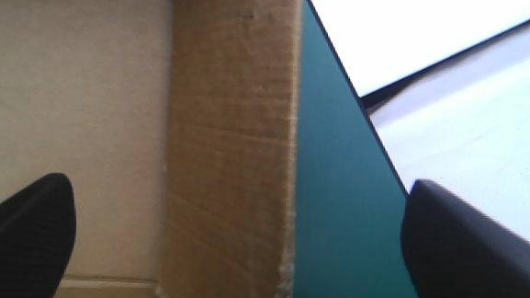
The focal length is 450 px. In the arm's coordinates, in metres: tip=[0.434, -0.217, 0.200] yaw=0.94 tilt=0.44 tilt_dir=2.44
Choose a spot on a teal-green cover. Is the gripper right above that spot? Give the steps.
Teal-green cover: at (353, 284)
Spot straight below the gripper: (228, 165)
Error right in the picture: about 0.068 m
Error up in the picture: about -0.061 m
Picture right, in the arm's axes = (cos(yaw), sin(yaw)) = (cos(0.94), sin(0.94)) = (0.590, 0.808)
Picture up, in the arm's axes = (-sin(yaw), cos(yaw)) = (-0.808, 0.590)
Move = error right * picture right + error up * picture up = 0.068 * (0.590, 0.808) + (-0.061) * (-0.808, 0.590) = (0.089, 0.019) m
Goal = tip + move = (0.434, -0.217) + (0.089, 0.019) = (0.523, -0.198) m
Length of the move = sqrt(0.089^2 + 0.019^2) = 0.091 m
Lined up (within 0.02 m)? 0.091 >= 0.02, so no
